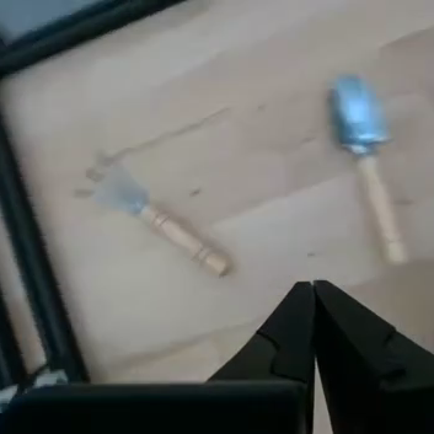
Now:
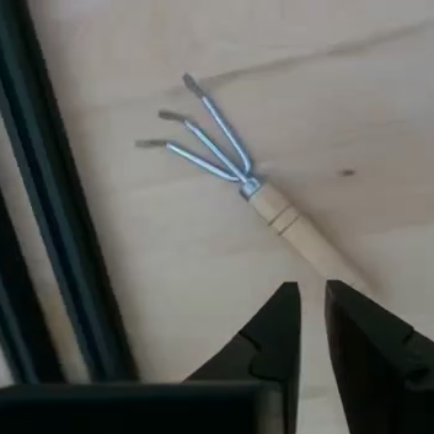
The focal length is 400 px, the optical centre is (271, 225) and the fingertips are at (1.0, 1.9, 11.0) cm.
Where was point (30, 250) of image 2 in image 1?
[6, 279]
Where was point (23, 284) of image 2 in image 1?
[0, 309]
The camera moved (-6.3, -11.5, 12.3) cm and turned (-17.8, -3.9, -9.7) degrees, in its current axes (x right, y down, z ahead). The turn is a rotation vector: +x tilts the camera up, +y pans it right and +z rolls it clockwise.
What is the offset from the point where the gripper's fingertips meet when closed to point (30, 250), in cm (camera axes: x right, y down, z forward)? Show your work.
Same point in image 1: (6, 279)
Lens distortion: small
Without the rotation = (6, 279) rotated by (17.8, 3.9, 9.7) degrees = (43, 112)
Shift in y = 112 - 250 = -138 px
Pixels from centre = 112 - 225 = -113 px
Depth = (focal length * move down - pixels from centre * move ahead) / shift = (400 * (-11.5) - (-113) * 12.3) / (-138) = (-4600 - (-1389.9)) / (-138) = -3210.1 / (-138) = 23.3 cm
Right of the camera: about -14.2 cm
Down from the camera: about 1.5 cm
Offset = (right, down, depth) - fingertips = (-14.2, 1.5, 23.3) - (1.0, 1.9, 11.0) = (-15.2, -0.4, 12.3) cm
Between the fingers? no
